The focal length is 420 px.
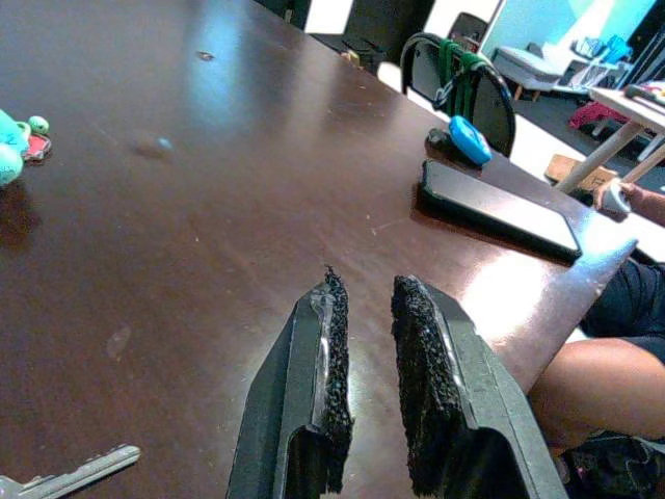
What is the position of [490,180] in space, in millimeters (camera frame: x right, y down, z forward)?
(176, -71, 462)

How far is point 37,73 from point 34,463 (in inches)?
13.12

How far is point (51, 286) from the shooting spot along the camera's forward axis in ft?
0.660

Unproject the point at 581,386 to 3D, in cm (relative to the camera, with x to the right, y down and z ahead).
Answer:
(34.9, 19.7, 58.4)

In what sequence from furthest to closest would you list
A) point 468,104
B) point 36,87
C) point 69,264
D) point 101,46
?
point 468,104
point 101,46
point 36,87
point 69,264

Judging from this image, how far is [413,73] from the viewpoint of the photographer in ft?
3.530

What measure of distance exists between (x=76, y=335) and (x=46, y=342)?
0.011m

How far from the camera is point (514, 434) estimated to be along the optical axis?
0.064 metres

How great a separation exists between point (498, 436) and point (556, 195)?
0.484m

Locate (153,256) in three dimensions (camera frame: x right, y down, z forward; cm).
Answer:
(-9.9, 0.6, 23.5)

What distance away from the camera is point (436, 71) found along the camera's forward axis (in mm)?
971

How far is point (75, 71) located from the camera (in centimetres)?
37.5

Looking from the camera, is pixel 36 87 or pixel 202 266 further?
pixel 36 87

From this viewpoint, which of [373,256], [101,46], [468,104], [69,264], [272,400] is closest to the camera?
[272,400]

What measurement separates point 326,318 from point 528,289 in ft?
0.911

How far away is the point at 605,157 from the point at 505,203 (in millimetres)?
1001

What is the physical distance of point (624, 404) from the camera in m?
0.569

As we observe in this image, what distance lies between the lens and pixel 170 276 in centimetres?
22.8

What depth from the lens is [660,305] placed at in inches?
30.24

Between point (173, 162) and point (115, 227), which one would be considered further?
point (173, 162)

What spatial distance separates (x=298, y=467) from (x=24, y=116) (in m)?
0.340

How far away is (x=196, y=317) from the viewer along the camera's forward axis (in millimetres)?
211

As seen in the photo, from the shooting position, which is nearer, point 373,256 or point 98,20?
point 373,256
